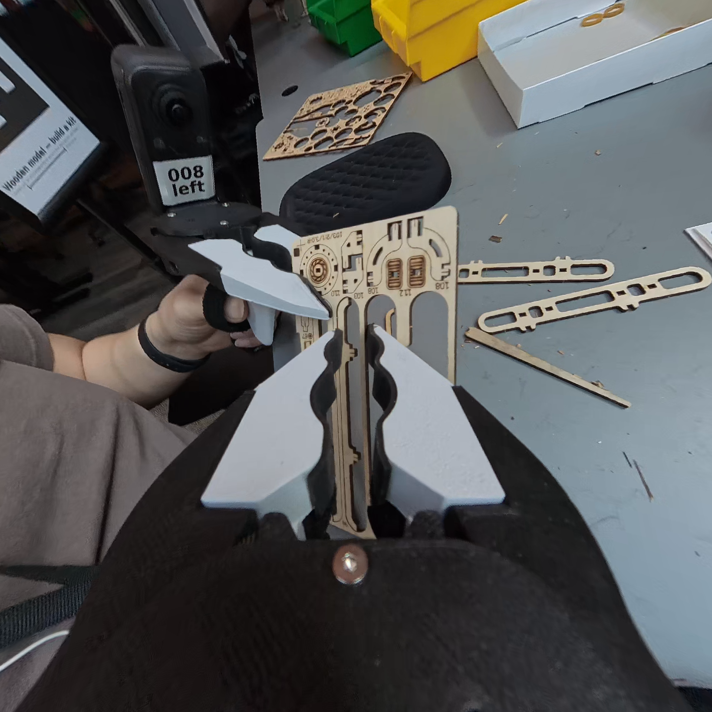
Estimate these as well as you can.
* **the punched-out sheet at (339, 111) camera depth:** 17.4 in
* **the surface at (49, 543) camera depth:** 6.9 in
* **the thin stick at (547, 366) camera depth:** 7.2 in
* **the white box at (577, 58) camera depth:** 12.6 in
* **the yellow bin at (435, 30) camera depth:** 14.1 in
